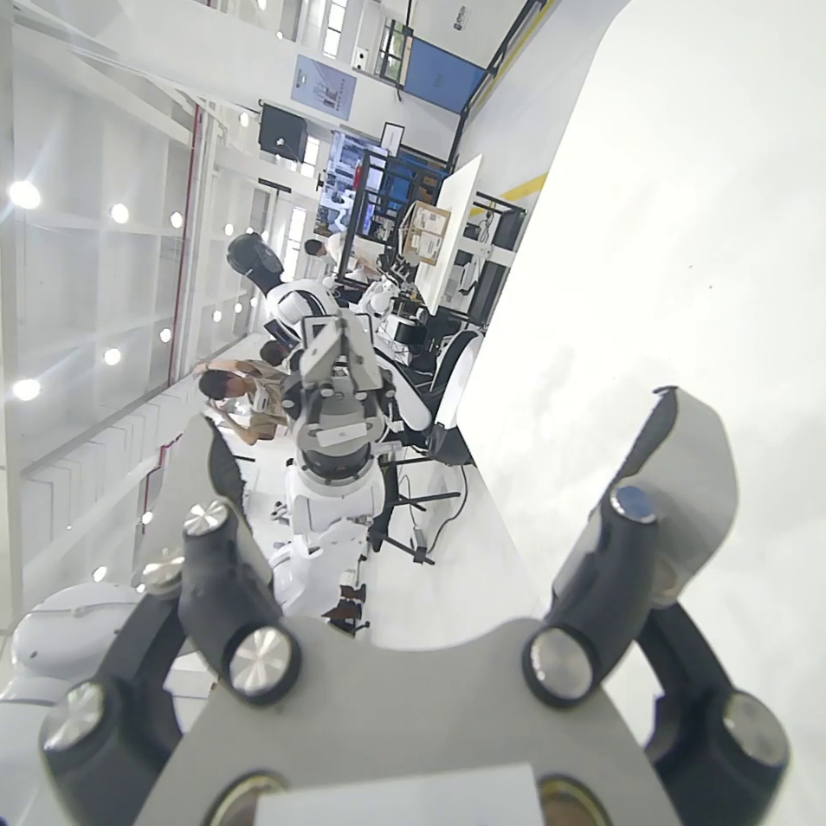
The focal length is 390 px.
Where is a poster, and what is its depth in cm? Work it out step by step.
Pixel: (324, 87)
Endpoints: (315, 107), (330, 68)
Apparent span = √((330 - 315)² + (107 - 68)²) = 42 px
Real span ≈ 40.6 cm
Depth = focal length × real span / apparent span = 390 × 40.6 / 42 = 377.0 cm
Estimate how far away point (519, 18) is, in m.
3.038
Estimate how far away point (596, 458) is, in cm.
31.2
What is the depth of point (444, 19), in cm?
328.1
